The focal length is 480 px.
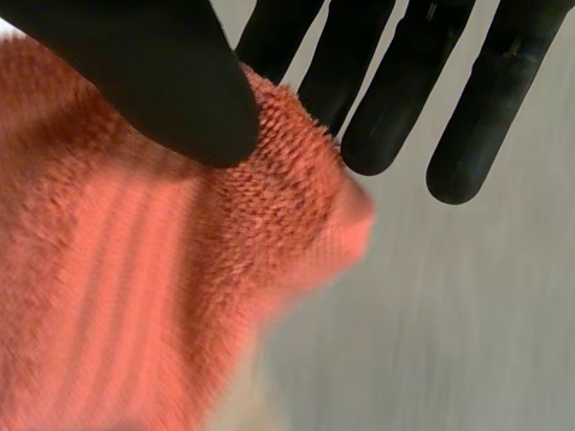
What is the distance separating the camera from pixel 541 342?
0.598 meters

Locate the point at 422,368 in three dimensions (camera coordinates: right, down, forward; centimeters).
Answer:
(18.0, 20.5, 63.7)

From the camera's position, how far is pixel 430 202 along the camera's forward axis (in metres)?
0.606

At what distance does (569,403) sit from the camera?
0.599 metres

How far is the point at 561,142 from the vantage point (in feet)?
1.845

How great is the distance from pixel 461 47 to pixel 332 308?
0.381m

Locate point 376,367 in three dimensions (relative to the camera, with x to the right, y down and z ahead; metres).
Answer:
(0.122, 0.206, 0.651)

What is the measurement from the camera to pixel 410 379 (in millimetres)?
642

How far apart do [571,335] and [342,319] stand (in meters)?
0.290

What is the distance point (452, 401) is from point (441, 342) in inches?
3.21

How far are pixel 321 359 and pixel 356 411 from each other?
8.6 centimetres

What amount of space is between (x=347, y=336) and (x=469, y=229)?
21.7 cm

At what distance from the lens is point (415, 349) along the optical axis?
636 millimetres

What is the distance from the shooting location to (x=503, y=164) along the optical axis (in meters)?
0.580

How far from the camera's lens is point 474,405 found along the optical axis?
0.627 m

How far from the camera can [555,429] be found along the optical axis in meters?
0.608

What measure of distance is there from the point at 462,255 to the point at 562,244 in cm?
12.2

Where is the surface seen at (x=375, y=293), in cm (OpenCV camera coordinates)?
(11.8, 10.4, 63.9)
